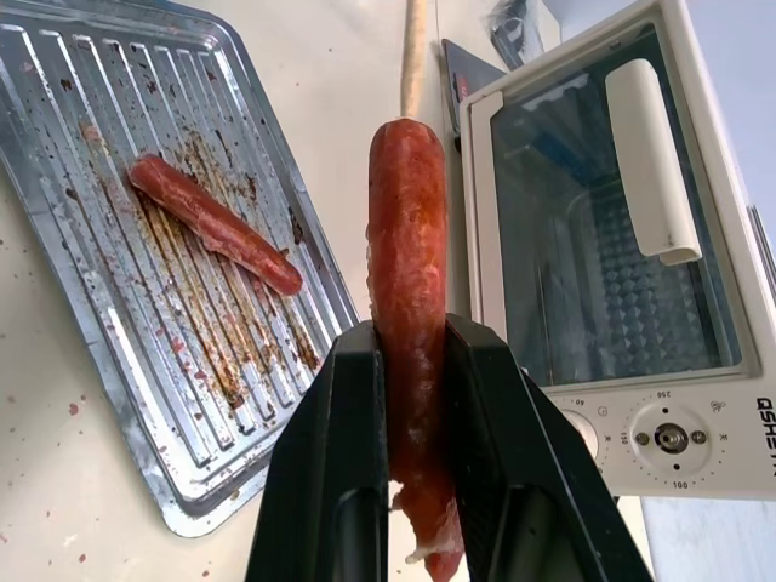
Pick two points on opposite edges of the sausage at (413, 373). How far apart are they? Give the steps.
True size ≈ 8.4 cm
Edges: (401, 119), (422, 558)
Size in the image = √((422 - 401)² + (558 - 119)²) = 440 px
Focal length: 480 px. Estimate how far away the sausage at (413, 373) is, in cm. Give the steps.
Depth = focal length · true size / size in the image = 480 · 8.4 / 440 = 9.2 cm
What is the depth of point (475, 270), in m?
0.350
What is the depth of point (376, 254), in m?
0.091
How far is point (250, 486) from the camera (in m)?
0.215
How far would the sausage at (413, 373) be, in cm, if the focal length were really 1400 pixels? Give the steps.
Depth = focal length · true size / size in the image = 1400 · 8.4 / 440 = 26.7 cm
